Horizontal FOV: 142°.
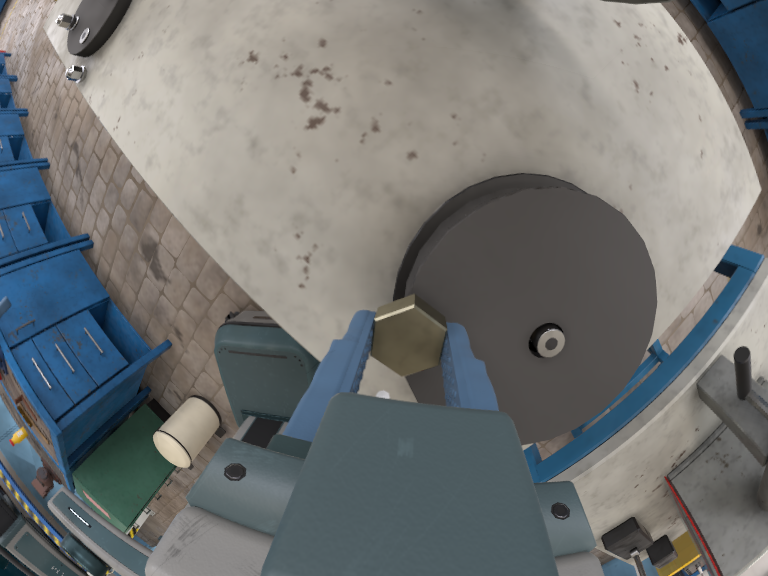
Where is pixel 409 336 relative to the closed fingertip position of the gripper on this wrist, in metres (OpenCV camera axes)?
(-0.001, 0.001, -0.016)

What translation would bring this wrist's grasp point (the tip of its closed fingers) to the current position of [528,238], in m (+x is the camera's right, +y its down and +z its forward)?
(0.076, -0.054, 0.010)

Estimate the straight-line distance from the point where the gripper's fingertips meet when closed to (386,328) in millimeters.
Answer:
20

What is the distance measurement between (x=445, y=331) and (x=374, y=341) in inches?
1.40

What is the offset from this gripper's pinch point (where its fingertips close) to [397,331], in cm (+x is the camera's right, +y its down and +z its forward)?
(-0.7, -0.2, -1.6)

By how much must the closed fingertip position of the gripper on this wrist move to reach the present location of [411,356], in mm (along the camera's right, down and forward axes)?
(0, 12, -12)

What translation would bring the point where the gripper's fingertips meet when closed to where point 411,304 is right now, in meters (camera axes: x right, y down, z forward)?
(0.000, -0.015, -0.018)

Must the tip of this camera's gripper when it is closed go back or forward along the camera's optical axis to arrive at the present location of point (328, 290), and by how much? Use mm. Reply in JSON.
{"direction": "forward", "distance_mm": 99}

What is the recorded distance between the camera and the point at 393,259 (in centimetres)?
25.1

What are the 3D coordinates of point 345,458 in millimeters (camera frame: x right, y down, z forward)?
(-5, 22, 35)

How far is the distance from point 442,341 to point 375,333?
0.03 meters

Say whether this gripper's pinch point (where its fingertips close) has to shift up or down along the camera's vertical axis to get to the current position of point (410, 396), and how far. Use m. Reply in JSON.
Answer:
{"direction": "down", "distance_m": 0.083}

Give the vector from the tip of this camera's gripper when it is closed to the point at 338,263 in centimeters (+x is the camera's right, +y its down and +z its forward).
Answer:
(-5.1, -4.4, 9.0)

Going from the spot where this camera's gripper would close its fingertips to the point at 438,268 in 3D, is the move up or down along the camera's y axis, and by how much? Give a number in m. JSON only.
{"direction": "up", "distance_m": 0.035}

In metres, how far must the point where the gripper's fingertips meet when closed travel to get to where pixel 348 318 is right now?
0.11

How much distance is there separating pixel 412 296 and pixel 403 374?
0.135 ft

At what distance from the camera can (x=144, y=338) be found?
1.41 meters

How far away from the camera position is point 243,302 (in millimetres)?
1245

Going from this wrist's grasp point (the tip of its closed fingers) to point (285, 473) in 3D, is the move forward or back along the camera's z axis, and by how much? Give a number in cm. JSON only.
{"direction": "back", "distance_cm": 11.4}

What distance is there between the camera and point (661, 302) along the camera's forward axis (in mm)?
230
